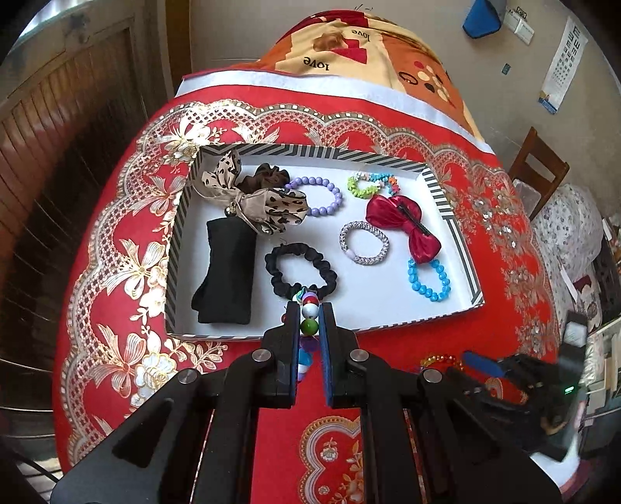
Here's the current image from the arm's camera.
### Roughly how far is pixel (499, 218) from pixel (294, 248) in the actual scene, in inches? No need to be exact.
17

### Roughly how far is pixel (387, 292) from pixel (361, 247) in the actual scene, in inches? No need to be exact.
2

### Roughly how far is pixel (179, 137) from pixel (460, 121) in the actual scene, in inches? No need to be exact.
23

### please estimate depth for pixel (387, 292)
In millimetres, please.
245

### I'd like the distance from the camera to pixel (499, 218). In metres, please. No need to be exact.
0.36

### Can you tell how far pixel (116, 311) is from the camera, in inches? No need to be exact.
7

